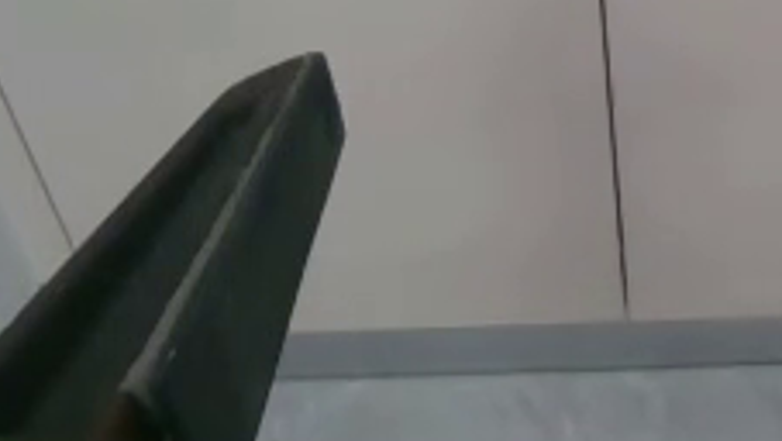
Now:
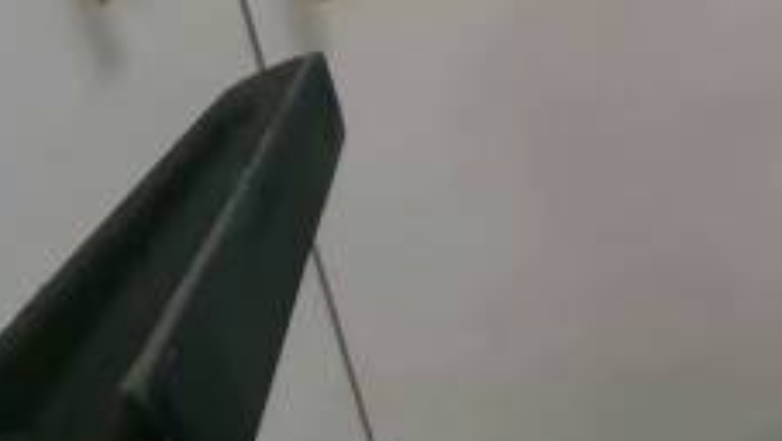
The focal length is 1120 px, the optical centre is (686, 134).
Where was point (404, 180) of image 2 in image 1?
out of view
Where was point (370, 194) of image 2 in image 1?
out of view
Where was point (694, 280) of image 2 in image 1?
out of view
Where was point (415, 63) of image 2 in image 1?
out of view
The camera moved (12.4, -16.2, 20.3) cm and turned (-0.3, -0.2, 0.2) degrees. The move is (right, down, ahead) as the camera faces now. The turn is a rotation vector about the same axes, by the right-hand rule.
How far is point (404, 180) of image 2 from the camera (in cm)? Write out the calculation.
Match in image 1: out of view, so can't triangulate
Depth by eye ≈ 48.3 cm
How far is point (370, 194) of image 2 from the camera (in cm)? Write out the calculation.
Match in image 1: out of view, so can't triangulate
Depth by eye ≈ 48.8 cm
